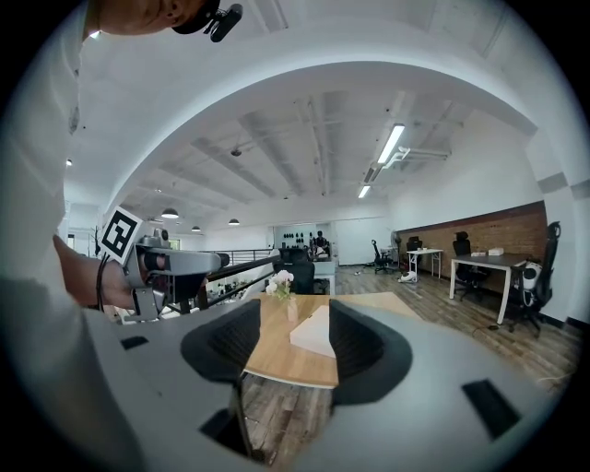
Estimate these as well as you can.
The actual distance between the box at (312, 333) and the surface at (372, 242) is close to 4.78 m.
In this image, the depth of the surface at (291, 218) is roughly 5.99 m.
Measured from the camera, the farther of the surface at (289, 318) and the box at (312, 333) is the surface at (289, 318).
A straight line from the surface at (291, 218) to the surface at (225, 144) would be 3.83 m long.
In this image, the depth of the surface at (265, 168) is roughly 4.19 m.
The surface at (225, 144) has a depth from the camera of 2.87 m.
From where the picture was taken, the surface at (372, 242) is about 4.49 m away.
